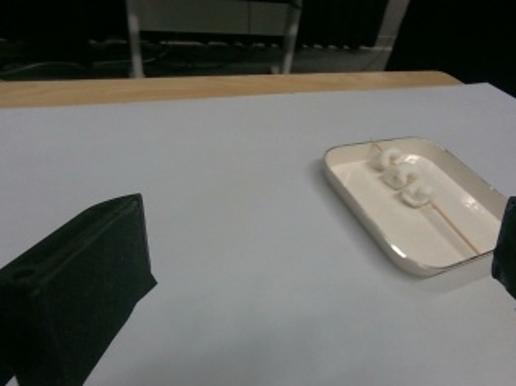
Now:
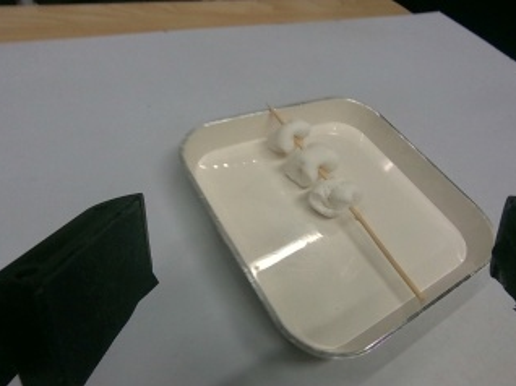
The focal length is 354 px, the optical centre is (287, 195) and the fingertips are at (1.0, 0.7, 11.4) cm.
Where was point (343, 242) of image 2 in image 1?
[424, 222]
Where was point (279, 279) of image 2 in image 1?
[387, 235]
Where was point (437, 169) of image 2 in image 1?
[486, 183]
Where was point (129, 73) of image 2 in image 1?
[276, 118]
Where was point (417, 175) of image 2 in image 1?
[472, 188]
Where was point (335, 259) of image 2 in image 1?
[419, 230]
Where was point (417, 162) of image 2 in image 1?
[472, 179]
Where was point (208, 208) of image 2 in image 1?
[343, 192]
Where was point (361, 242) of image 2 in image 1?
[436, 223]
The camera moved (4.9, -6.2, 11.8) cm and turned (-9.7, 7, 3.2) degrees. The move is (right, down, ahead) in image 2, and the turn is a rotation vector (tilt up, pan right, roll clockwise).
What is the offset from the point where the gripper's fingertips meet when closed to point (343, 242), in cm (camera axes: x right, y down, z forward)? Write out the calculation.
Match in image 1: (424, 222)
Lens distortion: small
With the camera's turn undone = (424, 222) rotated by (9.7, -7, -3.2) degrees = (376, 156)
Disparity in y = 156 − 242 = -86 px
Pixels from centre = 156 − 195 = -39 px
Depth = (focal length × move down − pixels from centre × move ahead) ÷ disparity = (354 × (-6.2) − (-39) × 11.8) ÷ (-86) = (-2194.8 − (-460.2)) ÷ (-86) = -1734.6 ÷ (-86) = 20.2 cm
Right of the camera = (x − centre x) × depth ÷ focal length = (343 − 287) × 20.2 ÷ 354 = 3.2 cm
Down from the camera = (y − centre y) × depth ÷ focal length = (242 − 195) × 20.2 ÷ 354 = 2.7 cm
Offset = (right, down, depth) − fingertips = (3.2, 2.7, 20.2) − (1.0, 0.7, 11.4) = (2.2, 2.0, 8.8) cm
Would the fingertips close on that exact spot? no
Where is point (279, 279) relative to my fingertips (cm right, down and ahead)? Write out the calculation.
Match in image 1: (387, 235)
Lens distortion: small
With the camera's turn undone = (387, 235) rotated by (9.7, -7, -3.2) degrees = (342, 170)
Disparity in y = 170 − 279 = -109 px
Pixels from centre = 170 − 195 = -25 px
Depth = (focal length × move down − pixels from centre × move ahead) ÷ disparity = (354 × (-6.2) − (-25) × 11.8) ÷ (-109) = (-2194.8 − (-295)) ÷ (-109) = -1899.8 ÷ (-109) = 17.4 cm
Right of the camera = (x − centre x) × depth ÷ focal length = (279 − 287) × 17.4 ÷ 354 = -0.4 cm
Down from the camera = (y − centre y) × depth ÷ focal length = (279 − 195) × 17.4 ÷ 354 = 4.1 cm
Offset = (right, down, depth) − fingertips = (-0.4, 4.1, 17.4) − (1.0, 0.7, 11.4) = (-1.4, 3.4, 6.0) cm
Would the fingertips close on that exact spot? no
